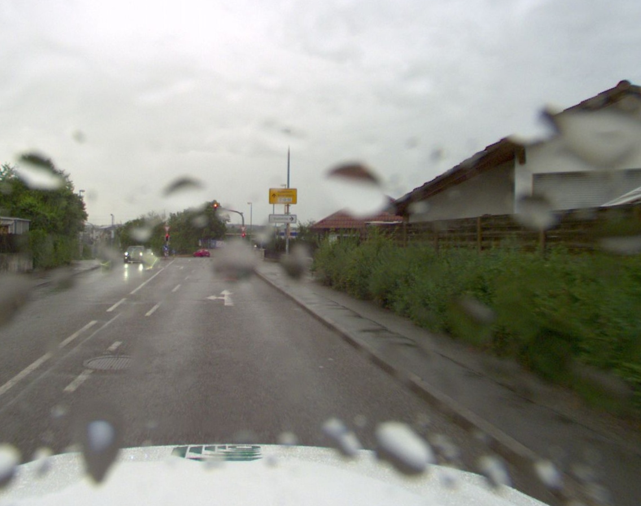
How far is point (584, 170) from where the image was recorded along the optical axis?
1408cm

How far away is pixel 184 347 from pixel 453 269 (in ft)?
14.5

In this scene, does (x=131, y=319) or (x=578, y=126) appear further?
(x=578, y=126)

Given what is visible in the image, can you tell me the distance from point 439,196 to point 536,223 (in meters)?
7.22

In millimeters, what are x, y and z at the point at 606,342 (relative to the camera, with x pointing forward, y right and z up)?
(5274, 2321, -739)

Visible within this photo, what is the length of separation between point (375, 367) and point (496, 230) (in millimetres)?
4650

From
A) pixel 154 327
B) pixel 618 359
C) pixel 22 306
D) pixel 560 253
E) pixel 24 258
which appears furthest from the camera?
pixel 24 258

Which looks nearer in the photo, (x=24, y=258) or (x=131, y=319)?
(x=131, y=319)

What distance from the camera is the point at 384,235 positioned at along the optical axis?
551 inches

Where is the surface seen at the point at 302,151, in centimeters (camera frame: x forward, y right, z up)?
(3159, -128, 572)

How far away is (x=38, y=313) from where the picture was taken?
1067 centimetres

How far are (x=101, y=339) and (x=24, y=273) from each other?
1726cm

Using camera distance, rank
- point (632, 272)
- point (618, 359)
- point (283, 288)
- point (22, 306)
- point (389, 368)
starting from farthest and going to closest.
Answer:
point (283, 288), point (22, 306), point (389, 368), point (632, 272), point (618, 359)

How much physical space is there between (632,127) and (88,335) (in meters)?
12.2

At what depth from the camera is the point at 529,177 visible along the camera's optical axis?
14.2 m

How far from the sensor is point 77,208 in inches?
1350

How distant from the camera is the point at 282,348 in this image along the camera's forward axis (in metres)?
7.74

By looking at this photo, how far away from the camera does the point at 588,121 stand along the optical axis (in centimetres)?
1381

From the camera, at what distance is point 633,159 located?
44.4 feet

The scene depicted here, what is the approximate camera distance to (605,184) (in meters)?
14.0

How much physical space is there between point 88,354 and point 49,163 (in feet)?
161

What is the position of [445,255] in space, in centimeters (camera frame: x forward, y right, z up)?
(1078, 214, -3)

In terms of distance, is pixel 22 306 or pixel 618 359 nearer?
pixel 618 359
